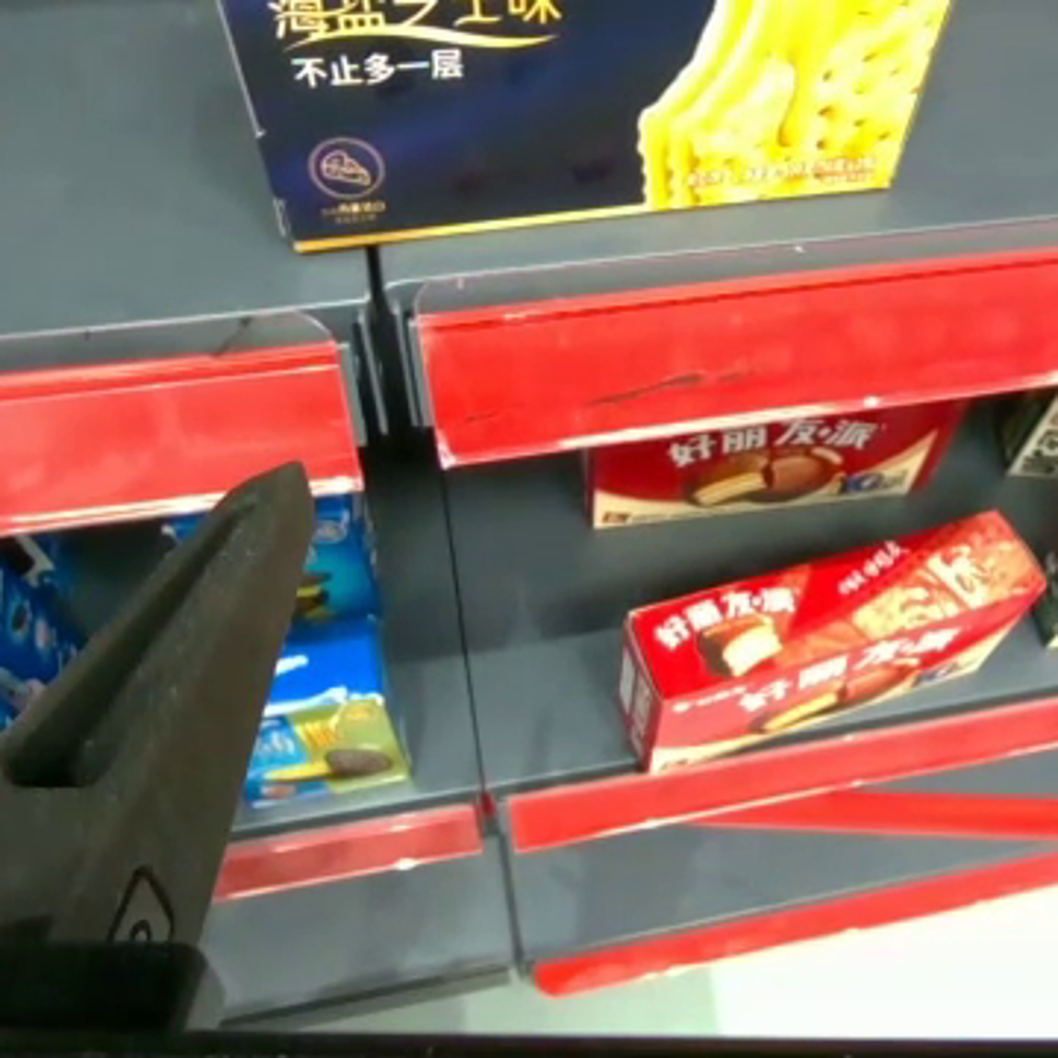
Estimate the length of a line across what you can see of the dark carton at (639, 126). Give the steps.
Real span ≈ 15.8 cm
Opposite edges: (254, 126), (909, 126)
Span in pixels = 909 − 254 = 655 px
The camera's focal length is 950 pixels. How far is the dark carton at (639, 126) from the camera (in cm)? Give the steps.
Depth = focal length × real span ÷ span in pixels = 950 × 15.8 ÷ 655 = 22.9 cm
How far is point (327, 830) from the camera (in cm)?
55.3
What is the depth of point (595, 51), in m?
0.209
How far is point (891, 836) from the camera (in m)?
0.902
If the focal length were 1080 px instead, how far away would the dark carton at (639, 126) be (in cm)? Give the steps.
Depth = focal length × real span ÷ span in pixels = 1080 × 15.8 ÷ 655 = 26.1 cm
